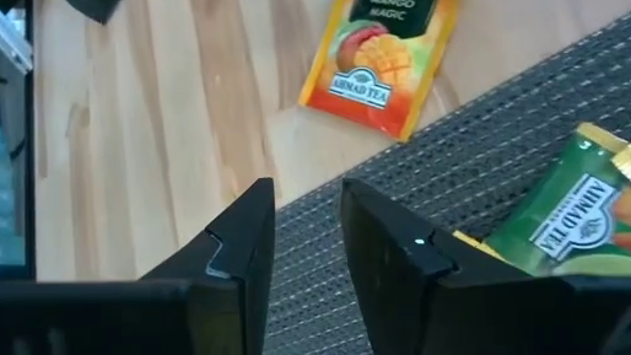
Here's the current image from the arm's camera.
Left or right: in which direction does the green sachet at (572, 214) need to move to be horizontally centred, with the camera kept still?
left

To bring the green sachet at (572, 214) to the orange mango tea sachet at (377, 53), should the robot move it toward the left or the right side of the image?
left

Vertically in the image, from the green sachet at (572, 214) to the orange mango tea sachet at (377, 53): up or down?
up

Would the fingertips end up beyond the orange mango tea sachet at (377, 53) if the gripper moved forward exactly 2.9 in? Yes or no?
no

